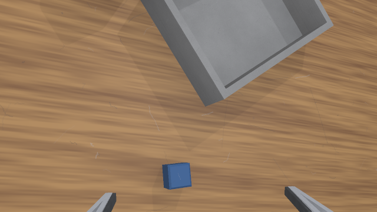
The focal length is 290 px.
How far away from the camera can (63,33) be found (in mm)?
212

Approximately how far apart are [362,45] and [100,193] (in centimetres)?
31.9

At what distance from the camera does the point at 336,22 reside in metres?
0.32

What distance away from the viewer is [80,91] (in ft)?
0.69

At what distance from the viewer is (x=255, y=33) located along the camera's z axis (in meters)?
0.27

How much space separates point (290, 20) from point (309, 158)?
0.14m

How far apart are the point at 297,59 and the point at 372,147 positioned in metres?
0.13

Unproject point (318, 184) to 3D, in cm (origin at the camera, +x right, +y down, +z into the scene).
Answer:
(12.4, 7.5, 27.4)

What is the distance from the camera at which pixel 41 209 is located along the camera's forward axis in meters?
0.19

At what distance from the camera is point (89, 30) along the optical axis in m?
0.22

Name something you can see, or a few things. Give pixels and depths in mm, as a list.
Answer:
- tray (234, 38): 262 mm
- cube (176, 175): 208 mm

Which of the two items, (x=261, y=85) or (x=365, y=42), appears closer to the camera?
(x=261, y=85)

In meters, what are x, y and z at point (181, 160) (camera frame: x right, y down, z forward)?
(-0.005, 0.044, 0.229)

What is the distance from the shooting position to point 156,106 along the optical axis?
0.750ft

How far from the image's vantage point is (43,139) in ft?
0.64

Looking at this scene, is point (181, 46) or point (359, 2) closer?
point (181, 46)

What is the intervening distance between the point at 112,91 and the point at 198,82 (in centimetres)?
6.8

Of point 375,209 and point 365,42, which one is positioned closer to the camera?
point 375,209
